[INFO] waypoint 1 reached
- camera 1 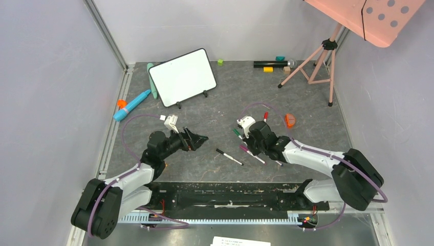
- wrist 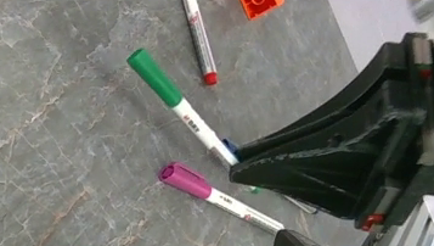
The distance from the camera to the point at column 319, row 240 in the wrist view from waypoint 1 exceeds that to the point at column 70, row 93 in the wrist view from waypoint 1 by twenty centimetres.
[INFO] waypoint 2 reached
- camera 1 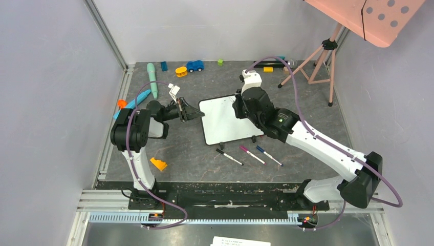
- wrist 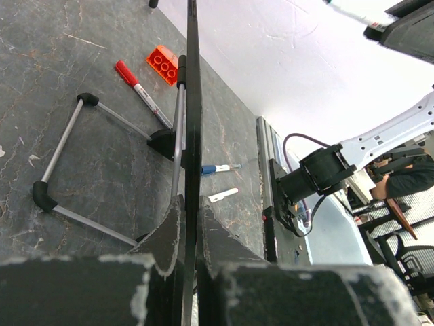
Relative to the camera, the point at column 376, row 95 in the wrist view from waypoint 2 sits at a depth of eighty-three centimetres.
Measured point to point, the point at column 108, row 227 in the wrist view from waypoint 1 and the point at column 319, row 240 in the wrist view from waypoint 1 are twenty-six centimetres apart.
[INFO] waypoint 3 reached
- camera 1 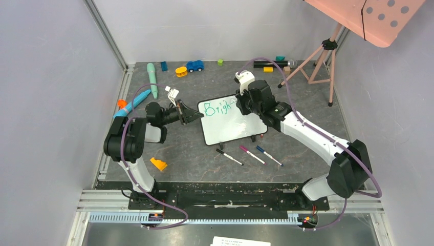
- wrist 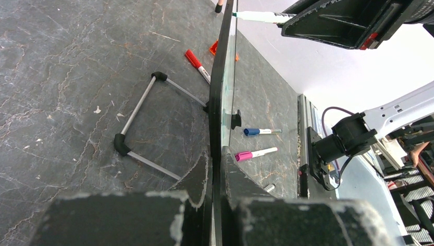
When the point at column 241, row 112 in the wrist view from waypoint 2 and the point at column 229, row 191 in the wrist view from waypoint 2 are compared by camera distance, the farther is the point at column 241, row 112 in the wrist view from waypoint 2.
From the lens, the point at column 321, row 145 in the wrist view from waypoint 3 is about fifty-eight centimetres away.
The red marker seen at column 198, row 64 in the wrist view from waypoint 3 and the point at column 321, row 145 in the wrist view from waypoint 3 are thirty-eight centimetres apart.
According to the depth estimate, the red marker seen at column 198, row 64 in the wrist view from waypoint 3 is forty-three centimetres from the camera.
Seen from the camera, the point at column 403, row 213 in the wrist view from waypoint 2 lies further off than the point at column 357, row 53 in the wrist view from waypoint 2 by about two hundred fifty-two centimetres.
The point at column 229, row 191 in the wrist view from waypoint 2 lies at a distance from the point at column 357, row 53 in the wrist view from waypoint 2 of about fifty-six centimetres.
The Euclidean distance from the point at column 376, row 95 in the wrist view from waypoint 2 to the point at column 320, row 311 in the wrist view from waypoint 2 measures ninety-three centimetres.
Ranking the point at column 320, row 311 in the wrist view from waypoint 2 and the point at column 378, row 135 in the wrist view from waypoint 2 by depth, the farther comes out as the point at column 378, row 135 in the wrist view from waypoint 2.
